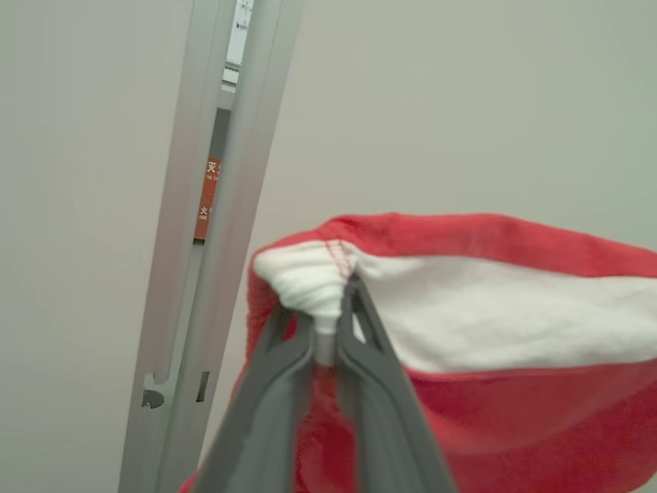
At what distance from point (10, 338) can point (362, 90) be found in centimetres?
36.8

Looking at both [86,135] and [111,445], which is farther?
[111,445]

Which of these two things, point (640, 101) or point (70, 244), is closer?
point (70, 244)

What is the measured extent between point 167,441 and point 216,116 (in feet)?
1.035

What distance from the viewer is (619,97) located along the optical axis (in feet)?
2.116

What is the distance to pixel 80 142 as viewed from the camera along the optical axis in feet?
1.047

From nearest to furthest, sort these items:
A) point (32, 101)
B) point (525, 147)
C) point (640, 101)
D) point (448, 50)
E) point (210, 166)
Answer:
point (32, 101)
point (210, 166)
point (448, 50)
point (525, 147)
point (640, 101)

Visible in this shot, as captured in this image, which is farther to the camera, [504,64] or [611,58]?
[611,58]

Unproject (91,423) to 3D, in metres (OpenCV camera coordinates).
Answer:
(-0.213, 0.159, 0.386)

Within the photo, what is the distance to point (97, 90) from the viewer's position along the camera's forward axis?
315 mm

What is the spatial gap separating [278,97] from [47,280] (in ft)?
0.788

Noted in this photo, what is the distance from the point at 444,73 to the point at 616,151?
0.370m

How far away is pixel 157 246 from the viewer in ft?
1.227

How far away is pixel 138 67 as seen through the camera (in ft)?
1.064

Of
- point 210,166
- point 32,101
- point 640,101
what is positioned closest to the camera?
point 32,101

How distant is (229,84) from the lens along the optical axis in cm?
36.7

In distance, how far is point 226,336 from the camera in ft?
1.420

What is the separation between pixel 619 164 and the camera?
0.694 m

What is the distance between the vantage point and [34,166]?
1.017 ft

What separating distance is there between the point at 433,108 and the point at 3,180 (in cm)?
39.5

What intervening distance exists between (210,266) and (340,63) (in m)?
0.219

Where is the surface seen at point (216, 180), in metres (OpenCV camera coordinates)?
(-0.097, -0.057, 0.388)

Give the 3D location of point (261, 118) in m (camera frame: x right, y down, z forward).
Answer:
(-0.058, -0.110, 0.389)
